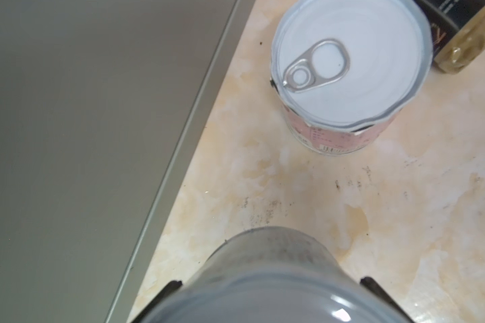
Q1. Work out how far the can seen at (353, 44) is from the camera's viewpoint. Report lengths in cm.
A1. 11.1 cm

Q2. Work out how far the silver pull-tab lid seen at (301, 78) is from the camera's viewpoint. Report lengths in cm.
A2. 11.3 cm

Q3. How wide must the gripper open to fit around the silver pull-tab lid seen at (301, 78) in cm?
A3. 1.9 cm

Q4. Estimate the true distance between the can seen at (353, 44) and the silver pull-tab lid seen at (301, 78). Report lengths in cm.
A4. 2.9 cm

Q5. Guess the length of the silver pull-tab lid seen at (301, 78). Report lengths in cm.
A5. 3.4 cm

